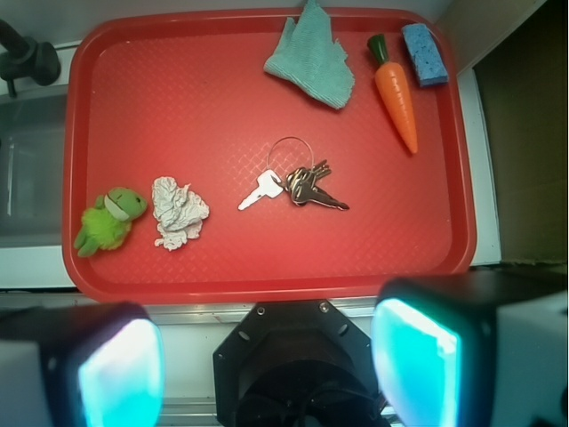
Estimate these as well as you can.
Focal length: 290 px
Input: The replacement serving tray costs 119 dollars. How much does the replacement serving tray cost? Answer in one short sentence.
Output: The replacement serving tray costs 119 dollars.
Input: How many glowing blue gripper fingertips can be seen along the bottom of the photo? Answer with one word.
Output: Two
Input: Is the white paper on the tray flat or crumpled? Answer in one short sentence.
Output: The white paper is crumpled.
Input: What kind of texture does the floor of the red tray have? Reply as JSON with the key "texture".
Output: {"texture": "raised crisscross pattern"}
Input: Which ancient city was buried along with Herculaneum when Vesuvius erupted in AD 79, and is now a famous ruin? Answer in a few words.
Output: Pompeii
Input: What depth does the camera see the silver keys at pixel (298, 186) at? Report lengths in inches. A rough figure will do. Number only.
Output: 11
